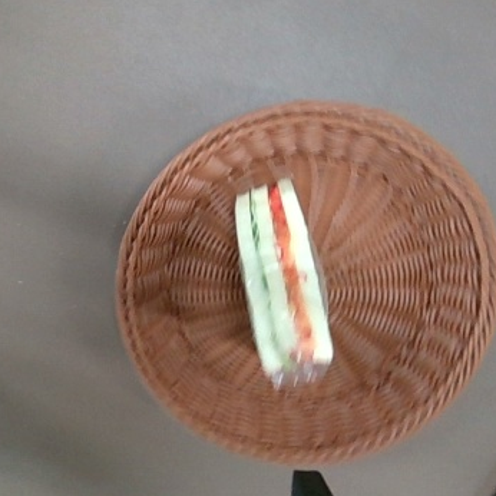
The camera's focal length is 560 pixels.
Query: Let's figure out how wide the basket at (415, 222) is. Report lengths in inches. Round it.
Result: About 11 in, judging by the image.
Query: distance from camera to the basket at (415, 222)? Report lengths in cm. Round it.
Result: I'd estimate 44 cm.
